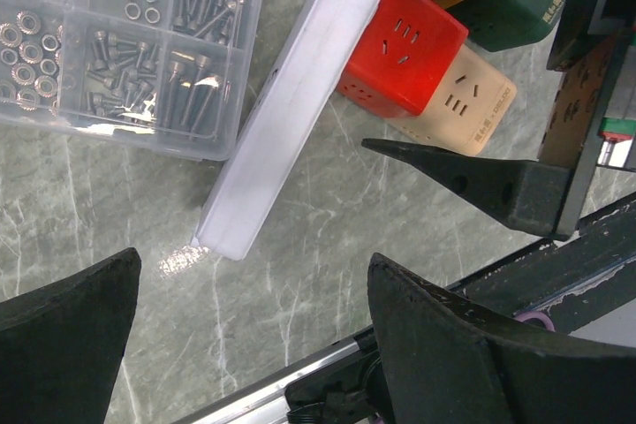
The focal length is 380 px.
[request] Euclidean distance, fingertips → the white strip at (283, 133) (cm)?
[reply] 8.3 cm
